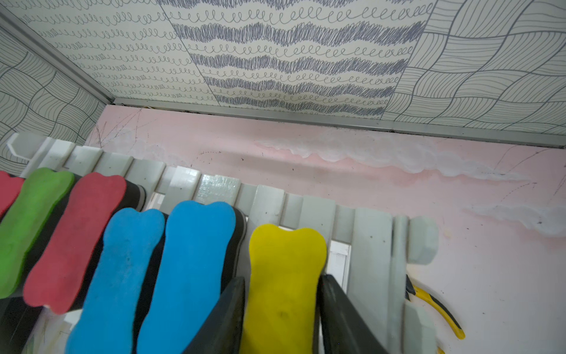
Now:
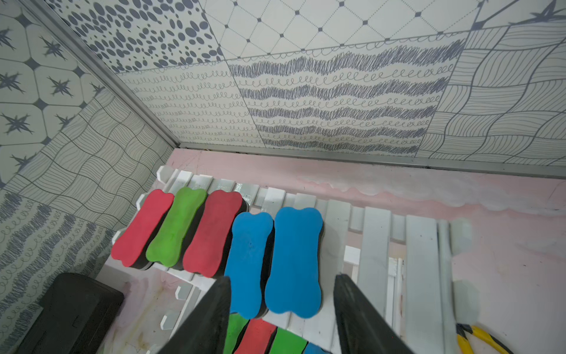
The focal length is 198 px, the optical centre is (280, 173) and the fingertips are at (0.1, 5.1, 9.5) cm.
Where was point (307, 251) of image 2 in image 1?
[209, 269]
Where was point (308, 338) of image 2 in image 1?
out of view
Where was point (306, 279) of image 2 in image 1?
[199, 315]
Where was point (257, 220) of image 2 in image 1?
[142, 221]
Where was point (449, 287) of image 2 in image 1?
[399, 311]
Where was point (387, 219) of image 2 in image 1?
[330, 214]
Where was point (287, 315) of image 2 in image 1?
out of view
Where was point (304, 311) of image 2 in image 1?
out of view
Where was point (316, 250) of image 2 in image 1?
[221, 267]
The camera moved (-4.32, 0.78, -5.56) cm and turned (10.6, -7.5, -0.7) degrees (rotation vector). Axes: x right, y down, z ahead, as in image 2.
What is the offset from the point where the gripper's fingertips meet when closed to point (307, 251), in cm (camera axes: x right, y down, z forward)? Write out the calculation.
In image 1: (209, 269)
Lens distortion: small
Without the rotation = (209, 269) rotated by (-10.6, 7.5, 0.7) degrees = (229, 313)
Disparity in x = 229 - 307 = -78 px
Pixels from centre = 229 - 280 = -51 px
Depth = (focal length × move right - pixels from centre × move ahead) / disparity = (198 × (-4.32) - (-51) × (-5.56)) / (-78) = (-855.36 - 283.56) / (-78) = -1138.92 / (-78) = 14.6 cm
Right of the camera ≈ 2.0 cm
Down from the camera ≈ 5.4 cm
Offset = (right, down, depth) - fingertips = (2.0, 5.4, 14.6) - (0.1, 5.1, 9.5) = (1.9, 0.3, 5.1) cm
Between the fingers? no
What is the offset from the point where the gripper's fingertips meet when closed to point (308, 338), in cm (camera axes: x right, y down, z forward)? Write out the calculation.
In image 1: out of view, so can't triangulate
Depth by eye ≈ 13.6 cm
Right of the camera ≈ 1.9 cm
Down from the camera ≈ 10.6 cm
Offset = (right, down, depth) - fingertips = (1.9, 10.6, 13.6) - (0.1, 5.1, 9.5) = (1.8, 5.5, 4.1) cm
Between the fingers? no
